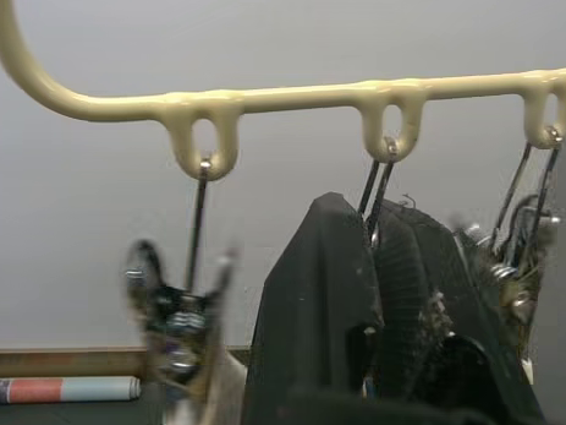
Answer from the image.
- How far is the surface at (x=6, y=396) from me, looking through this camera? (in mm)
- 804 millimeters
- Determine whether the surface at (x=153, y=348) or the surface at (x=286, y=44) is closer to the camera.
- the surface at (x=153, y=348)
- From this vantage point, how far off is the surface at (x=305, y=107)? (in mm)
- 112 millimeters
- What is the distance between the camera and the surface at (x=562, y=108)? (in mm)
- 130 millimeters
- what depth is the surface at (x=445, y=372) at
(in mm)
- 65 millimeters
- What distance is the surface at (x=285, y=285) from the camera at? (in mm)
- 75 millimeters
- Can you estimate how far the surface at (x=153, y=348) is from the surface at (x=445, y=372)? (in mm)
- 85 millimeters
